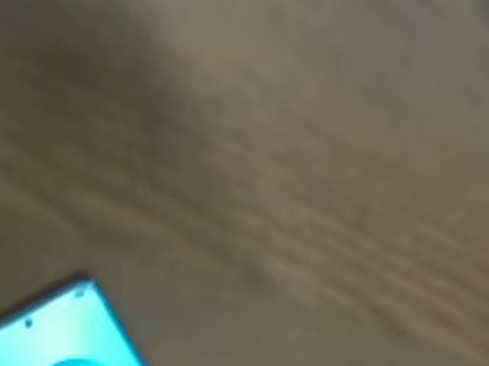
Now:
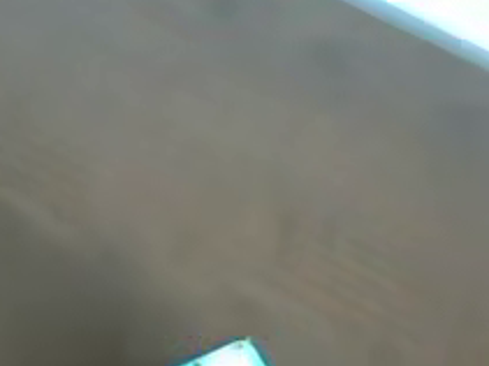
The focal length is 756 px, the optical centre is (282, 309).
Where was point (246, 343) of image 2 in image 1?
[88, 289]
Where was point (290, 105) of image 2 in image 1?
out of view
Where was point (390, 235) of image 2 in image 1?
[277, 120]
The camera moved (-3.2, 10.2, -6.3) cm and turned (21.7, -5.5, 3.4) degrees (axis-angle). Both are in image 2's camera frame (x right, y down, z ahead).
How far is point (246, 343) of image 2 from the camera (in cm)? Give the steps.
Same point in image 1: (88, 289)
Lens distortion: small
Corrected for the turn = (88, 289) rotated by (-21.7, 5.5, -3.4) degrees = (162, 595)
Disparity in y = 595 − 343 = 252 px
Pixels from centre = 595 − 309 = 286 px
Depth = (focal length × move down − pixels from centre × move ahead) / disparity = (756 × 10.2 − 286 × (-6.3)) / 252 = (7711.2 − (-1801.8)) / 252 = 9513 / 252 = 37.8 cm
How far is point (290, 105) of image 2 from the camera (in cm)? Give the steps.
Same point in image 1: out of view, so can't triangulate
Depth by eye ≈ 50.5 cm
